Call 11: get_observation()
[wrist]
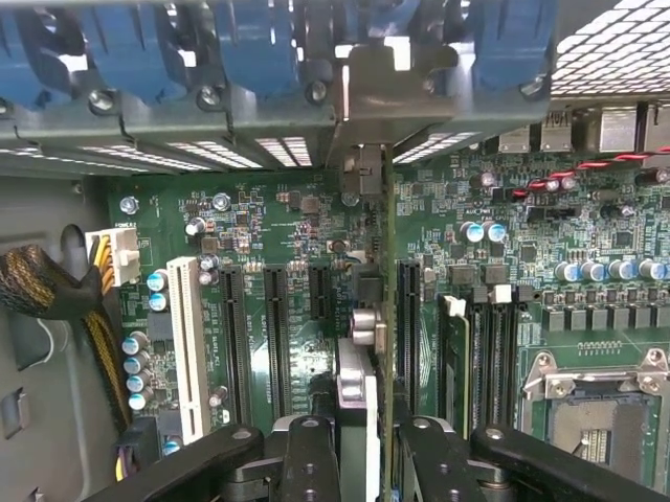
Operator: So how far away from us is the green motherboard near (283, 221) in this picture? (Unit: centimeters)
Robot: 19.1 cm.
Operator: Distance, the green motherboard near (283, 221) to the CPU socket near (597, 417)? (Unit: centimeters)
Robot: 18.4 cm.
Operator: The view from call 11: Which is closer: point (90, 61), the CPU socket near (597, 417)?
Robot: Point (90, 61).
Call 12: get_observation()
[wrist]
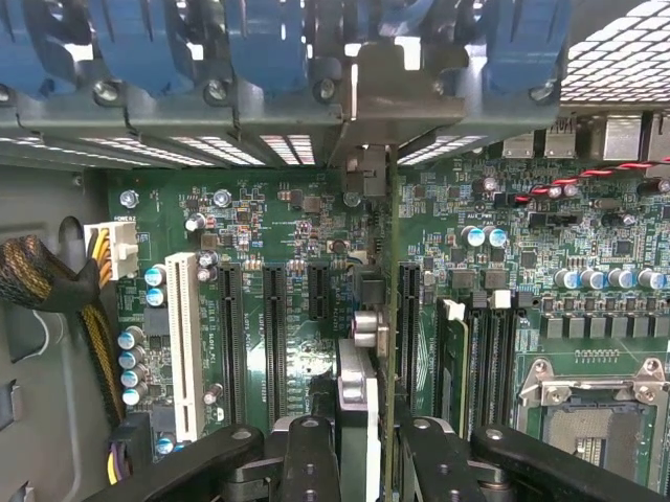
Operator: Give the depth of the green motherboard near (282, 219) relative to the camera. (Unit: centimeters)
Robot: 18.9 cm.
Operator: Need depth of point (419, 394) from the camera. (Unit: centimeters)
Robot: 20.0 cm.
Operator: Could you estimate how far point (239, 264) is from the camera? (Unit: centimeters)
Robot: 19.1 cm.
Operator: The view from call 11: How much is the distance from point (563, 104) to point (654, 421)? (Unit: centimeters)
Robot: 16.9 cm.
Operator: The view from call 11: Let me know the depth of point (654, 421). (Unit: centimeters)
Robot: 20.7 cm.
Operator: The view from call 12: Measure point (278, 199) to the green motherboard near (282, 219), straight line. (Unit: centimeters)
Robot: 0.9 cm.
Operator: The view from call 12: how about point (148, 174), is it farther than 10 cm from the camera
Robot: Yep.
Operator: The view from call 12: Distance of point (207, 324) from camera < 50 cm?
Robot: Yep.
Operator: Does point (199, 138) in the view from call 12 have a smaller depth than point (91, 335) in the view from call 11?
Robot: Yep.
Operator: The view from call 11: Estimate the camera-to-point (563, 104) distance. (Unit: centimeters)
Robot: 15.9 cm.
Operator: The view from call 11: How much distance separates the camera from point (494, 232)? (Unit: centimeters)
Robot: 18.6 cm.
